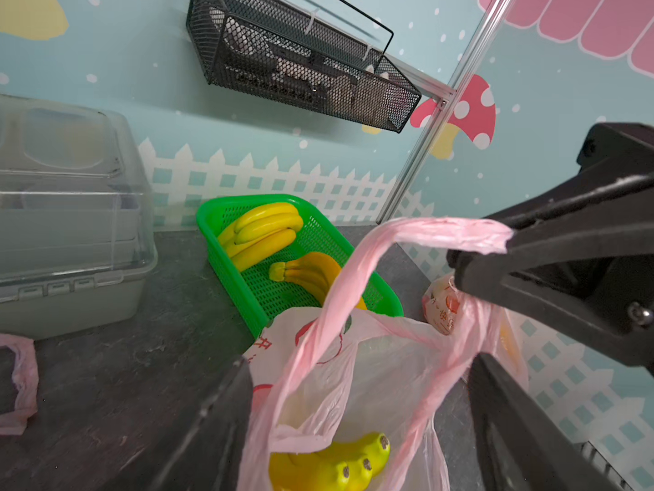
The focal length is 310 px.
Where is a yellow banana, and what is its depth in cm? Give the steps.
Pixel: (265, 225)
Endpoints: (236, 234), (302, 219)
Size in the image = √((302 - 236)² + (234 - 219)²) = 68 px
True size ≈ 13.5 cm
Distance = focal length · true size / size in the image = 310 · 13.5 / 68 = 61.5 cm
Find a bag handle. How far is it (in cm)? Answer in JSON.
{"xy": [468, 234], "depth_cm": 8.7}
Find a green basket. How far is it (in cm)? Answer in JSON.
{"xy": [280, 293], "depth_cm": 59.0}
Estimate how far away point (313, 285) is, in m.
0.601
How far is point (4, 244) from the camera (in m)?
0.281
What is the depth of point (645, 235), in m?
0.085
